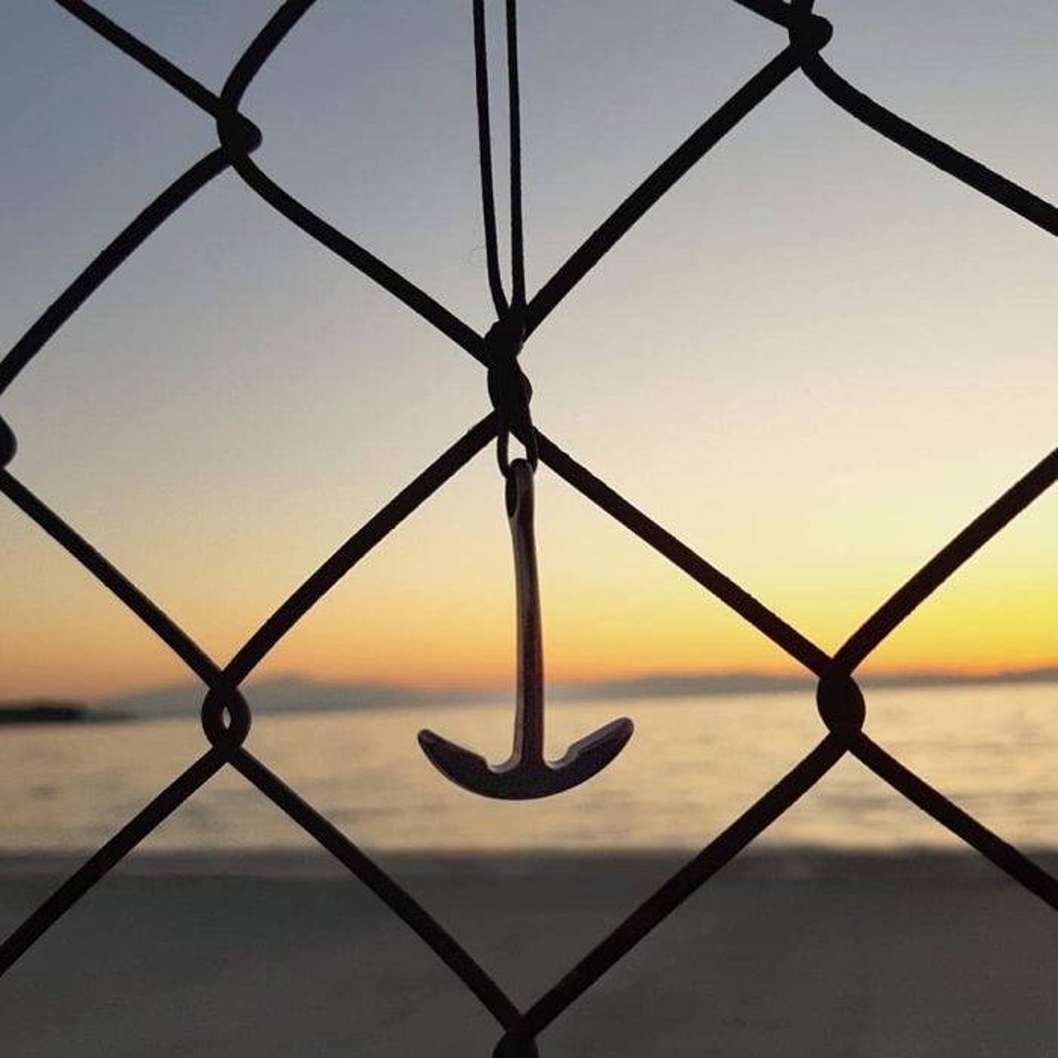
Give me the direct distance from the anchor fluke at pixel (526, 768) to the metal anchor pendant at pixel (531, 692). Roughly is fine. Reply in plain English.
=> Straight-line distance, the anchor fluke at pixel (526, 768) to the metal anchor pendant at pixel (531, 692): 1 cm.
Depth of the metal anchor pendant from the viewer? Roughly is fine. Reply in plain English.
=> In camera coordinates, the metal anchor pendant has a depth of 24 cm.
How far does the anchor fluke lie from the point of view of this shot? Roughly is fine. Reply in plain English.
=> From the look of it, the anchor fluke is 24 cm from the camera.
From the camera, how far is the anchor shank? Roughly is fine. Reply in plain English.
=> The anchor shank has a depth from the camera of 24 cm.
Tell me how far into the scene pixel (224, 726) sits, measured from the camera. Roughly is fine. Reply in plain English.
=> In camera coordinates, pixel (224, 726) has a depth of 28 cm.
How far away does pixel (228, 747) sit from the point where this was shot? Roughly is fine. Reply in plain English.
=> The scene depth at pixel (228, 747) is 28 cm.
